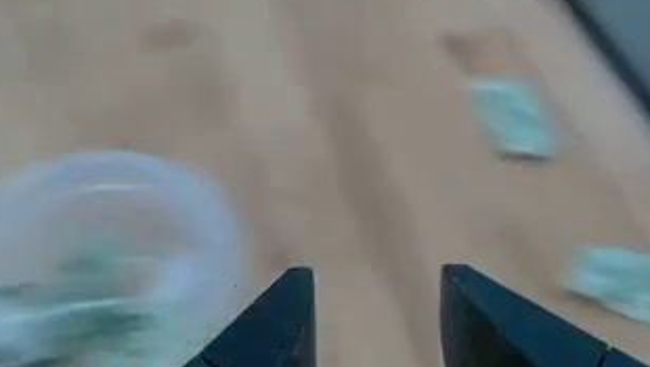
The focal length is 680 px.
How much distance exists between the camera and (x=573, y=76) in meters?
0.415

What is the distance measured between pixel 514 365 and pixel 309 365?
25 millimetres

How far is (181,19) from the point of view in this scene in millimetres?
409

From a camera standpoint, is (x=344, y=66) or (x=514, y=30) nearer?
(x=344, y=66)

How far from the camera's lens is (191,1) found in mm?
420

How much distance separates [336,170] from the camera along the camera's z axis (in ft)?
1.153

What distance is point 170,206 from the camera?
0.288 m

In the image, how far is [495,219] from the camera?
0.343m

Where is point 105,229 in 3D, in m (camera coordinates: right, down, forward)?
(-0.095, 0.020, 0.292)

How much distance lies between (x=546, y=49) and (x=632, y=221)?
0.427ft

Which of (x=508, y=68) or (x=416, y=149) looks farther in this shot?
(x=508, y=68)

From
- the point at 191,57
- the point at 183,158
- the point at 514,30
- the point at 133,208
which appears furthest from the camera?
the point at 514,30

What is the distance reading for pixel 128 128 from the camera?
35.3 centimetres

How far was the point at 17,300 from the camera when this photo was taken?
0.849 feet

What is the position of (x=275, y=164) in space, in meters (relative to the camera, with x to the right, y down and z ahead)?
(-0.026, -0.010, 0.350)

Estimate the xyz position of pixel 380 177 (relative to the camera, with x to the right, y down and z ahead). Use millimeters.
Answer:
(28, -4, 352)

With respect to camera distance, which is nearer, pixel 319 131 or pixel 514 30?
pixel 319 131

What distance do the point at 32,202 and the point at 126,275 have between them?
5.1 centimetres

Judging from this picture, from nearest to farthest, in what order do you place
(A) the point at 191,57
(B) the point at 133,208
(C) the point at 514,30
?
1. (B) the point at 133,208
2. (A) the point at 191,57
3. (C) the point at 514,30

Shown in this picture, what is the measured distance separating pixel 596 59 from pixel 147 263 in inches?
11.89

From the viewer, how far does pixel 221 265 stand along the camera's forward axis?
10.33 inches

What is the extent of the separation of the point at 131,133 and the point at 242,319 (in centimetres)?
28.5

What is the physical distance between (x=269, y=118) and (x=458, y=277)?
0.276 m
